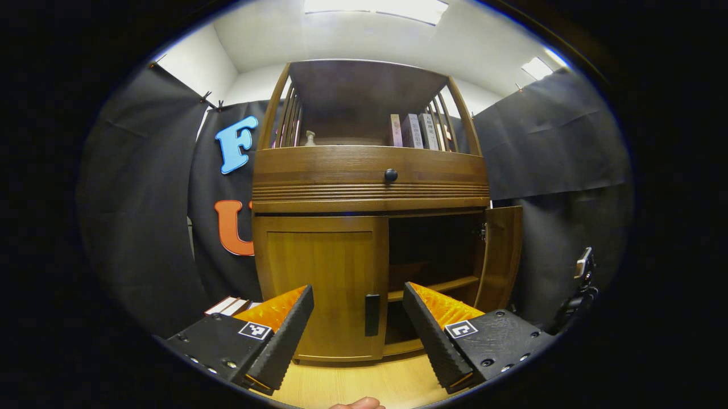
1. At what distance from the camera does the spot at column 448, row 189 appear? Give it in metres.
0.370 m
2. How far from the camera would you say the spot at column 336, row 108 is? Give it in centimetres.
68.5 cm
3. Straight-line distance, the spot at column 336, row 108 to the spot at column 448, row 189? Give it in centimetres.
62.3 cm
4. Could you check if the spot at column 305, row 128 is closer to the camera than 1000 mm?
yes
